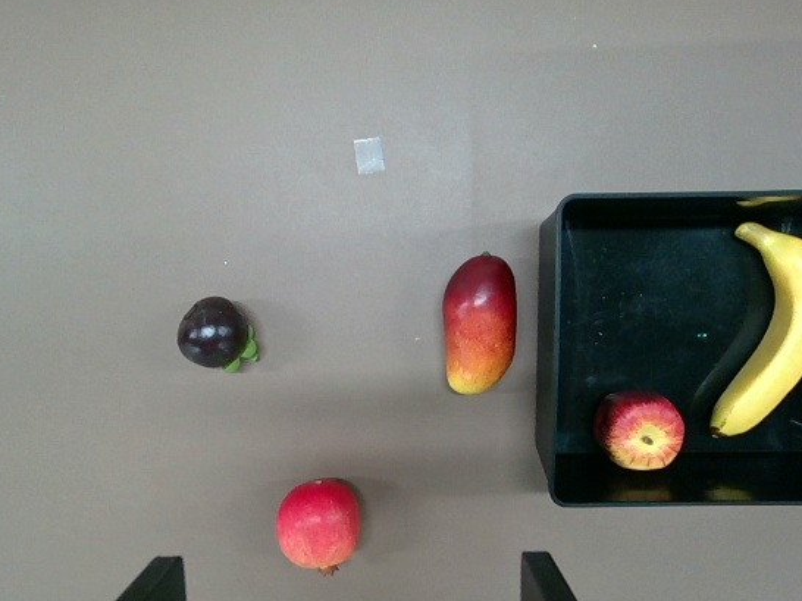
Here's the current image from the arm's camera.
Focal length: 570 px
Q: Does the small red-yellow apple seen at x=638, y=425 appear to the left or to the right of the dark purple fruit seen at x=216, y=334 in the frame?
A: Right
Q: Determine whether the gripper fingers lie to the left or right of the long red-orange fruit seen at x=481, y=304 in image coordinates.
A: Left
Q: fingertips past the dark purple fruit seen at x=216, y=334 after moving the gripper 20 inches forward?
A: Yes
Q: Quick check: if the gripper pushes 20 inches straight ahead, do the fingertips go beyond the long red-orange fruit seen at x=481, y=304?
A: Yes
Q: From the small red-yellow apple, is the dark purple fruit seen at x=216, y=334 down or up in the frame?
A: Up
